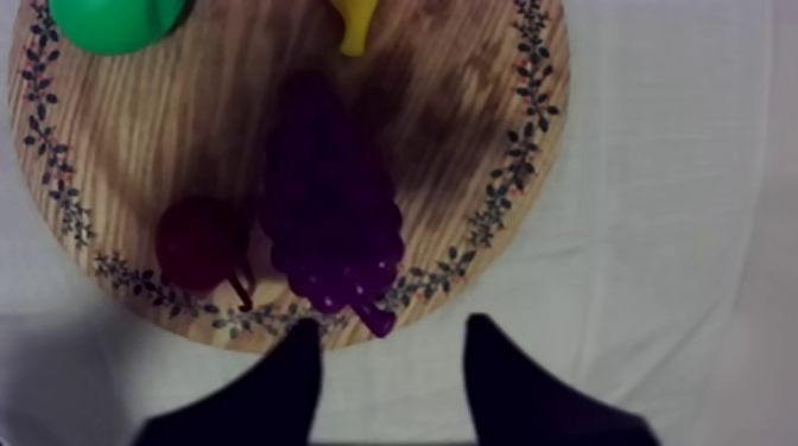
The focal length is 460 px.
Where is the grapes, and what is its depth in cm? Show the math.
Position in the image: (330, 218)
Opposite edges: (263, 194), (401, 213)
Apparent size = sqrt((401 - 263)^2 + (213 - 194)^2) = 139 px
True size ≈ 6.2 cm
Distance from the camera = focal length * true size / apparent size = 460 * 6.2 / 139 = 20.5 cm
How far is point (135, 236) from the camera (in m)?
0.212
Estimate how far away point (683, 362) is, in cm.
36.9
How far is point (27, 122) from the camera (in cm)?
17.3
